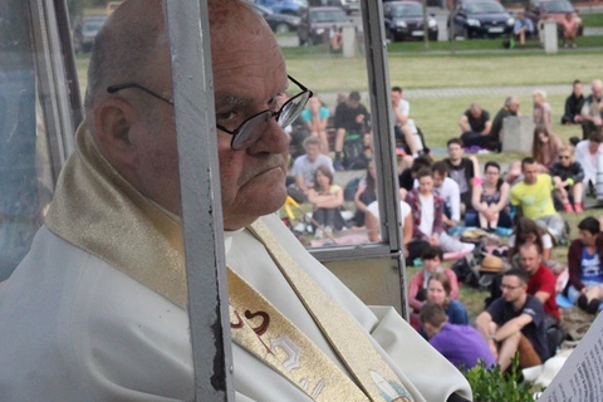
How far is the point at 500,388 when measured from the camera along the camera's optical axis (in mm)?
3787

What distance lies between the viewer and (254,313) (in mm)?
2226

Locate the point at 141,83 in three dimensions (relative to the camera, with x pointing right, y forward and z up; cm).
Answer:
(-24, 181, 17)

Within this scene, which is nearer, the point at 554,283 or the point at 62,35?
the point at 62,35

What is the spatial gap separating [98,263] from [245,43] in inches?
20.5

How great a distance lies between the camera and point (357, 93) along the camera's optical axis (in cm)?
334

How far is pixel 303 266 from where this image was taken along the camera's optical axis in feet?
8.91

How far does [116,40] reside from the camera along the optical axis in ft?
6.53

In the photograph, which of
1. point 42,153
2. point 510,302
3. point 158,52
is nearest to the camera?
point 158,52

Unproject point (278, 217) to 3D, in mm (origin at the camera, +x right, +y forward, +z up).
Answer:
(-53, 2833, -39)

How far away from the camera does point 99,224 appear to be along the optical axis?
6.54 ft

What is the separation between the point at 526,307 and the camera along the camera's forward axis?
855 cm

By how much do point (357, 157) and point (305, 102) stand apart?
94 centimetres

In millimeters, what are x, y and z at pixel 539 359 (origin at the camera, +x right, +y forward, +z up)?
(1555, 8168, -1038)

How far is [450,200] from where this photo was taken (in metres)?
12.1

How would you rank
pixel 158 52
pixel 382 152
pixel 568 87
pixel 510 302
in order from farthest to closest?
pixel 568 87 → pixel 510 302 → pixel 382 152 → pixel 158 52

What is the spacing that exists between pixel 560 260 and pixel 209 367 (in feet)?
33.5

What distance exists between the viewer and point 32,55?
9.21 feet

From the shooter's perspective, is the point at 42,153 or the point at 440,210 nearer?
the point at 42,153

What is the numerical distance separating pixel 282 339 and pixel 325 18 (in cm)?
143

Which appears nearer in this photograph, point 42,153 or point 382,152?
point 42,153

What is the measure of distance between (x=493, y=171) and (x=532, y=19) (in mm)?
22118

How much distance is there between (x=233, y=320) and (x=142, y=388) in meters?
0.37
